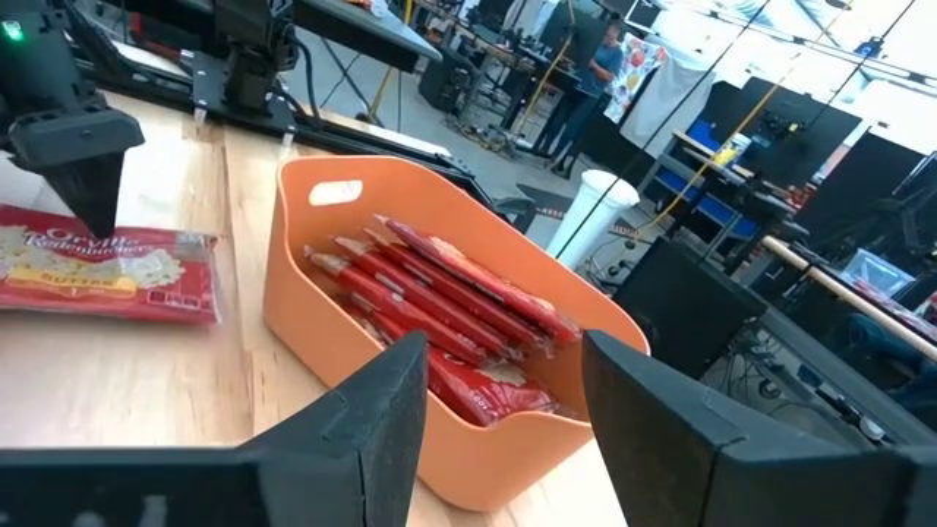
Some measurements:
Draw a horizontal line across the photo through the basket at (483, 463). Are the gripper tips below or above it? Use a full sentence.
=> The gripper tips appear above the basket at (483, 463) in the photo.
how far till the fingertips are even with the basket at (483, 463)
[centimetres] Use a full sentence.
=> Counting only the direction the gripper points, the basket at (483, 463) is ahead of the jaw tips by 11.8 cm.
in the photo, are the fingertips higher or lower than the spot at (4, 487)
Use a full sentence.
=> The fingertips are higher in the photo.
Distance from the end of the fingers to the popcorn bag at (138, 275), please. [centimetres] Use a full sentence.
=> From the end effector fingertips to the popcorn bag at (138, 275) it is 31.5 cm.
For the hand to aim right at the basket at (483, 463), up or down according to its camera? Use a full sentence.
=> For the jaws to point directly at the basket at (483, 463), the camera frame direction is down.
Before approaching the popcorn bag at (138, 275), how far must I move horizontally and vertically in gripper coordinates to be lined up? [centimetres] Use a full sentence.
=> To line the gripper up with the popcorn bag at (138, 275) in its own frame, it should move 23.4 cm to the left and 6.3 cm down.
